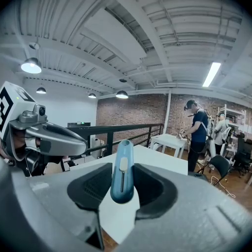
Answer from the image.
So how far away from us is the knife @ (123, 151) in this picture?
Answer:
Looks like 11.2 cm.
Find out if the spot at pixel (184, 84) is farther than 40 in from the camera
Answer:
Yep.
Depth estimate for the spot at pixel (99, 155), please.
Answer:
Around 466.7 cm.
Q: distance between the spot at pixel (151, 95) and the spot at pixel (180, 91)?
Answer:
approx 137.8 cm
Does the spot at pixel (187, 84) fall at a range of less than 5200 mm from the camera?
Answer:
Yep.
